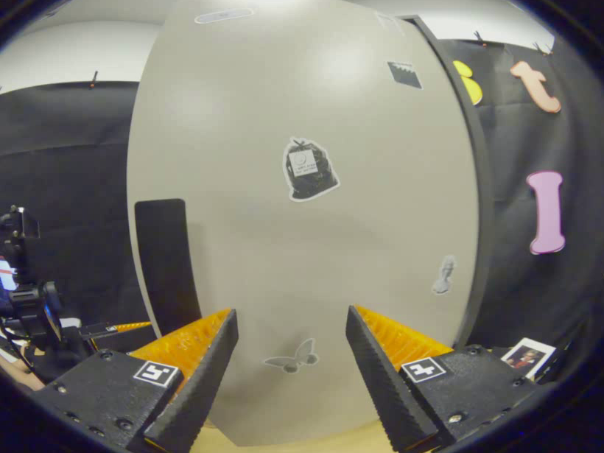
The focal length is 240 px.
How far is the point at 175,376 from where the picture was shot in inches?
2.47

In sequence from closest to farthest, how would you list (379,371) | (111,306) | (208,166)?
1. (379,371)
2. (208,166)
3. (111,306)

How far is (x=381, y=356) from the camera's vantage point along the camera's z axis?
0.089 meters

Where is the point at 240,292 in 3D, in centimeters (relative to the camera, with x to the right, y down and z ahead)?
(-4.7, 5.8, 17.2)

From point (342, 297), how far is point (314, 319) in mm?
32

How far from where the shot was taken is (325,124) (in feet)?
0.605

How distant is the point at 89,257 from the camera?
80.0 cm

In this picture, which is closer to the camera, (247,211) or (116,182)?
(247,211)

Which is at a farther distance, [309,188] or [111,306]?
[111,306]

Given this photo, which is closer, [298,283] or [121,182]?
[298,283]

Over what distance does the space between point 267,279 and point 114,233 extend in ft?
3.465

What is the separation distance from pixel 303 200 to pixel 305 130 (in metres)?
0.066

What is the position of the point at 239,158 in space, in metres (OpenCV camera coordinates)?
(-0.047, -0.058, 0.167)

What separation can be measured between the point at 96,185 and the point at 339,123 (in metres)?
1.243

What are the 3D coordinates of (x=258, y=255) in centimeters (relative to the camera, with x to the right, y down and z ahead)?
(-3.2, 2.5, 17.5)

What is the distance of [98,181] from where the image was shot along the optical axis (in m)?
0.839

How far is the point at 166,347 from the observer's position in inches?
3.43

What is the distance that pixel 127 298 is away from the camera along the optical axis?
814 millimetres

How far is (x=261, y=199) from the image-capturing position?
0.173 meters

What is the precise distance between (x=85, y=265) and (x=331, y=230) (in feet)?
4.142

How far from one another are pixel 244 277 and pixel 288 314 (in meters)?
0.052

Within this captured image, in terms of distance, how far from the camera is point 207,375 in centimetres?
7.9

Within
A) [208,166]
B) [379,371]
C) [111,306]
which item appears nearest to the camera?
[379,371]
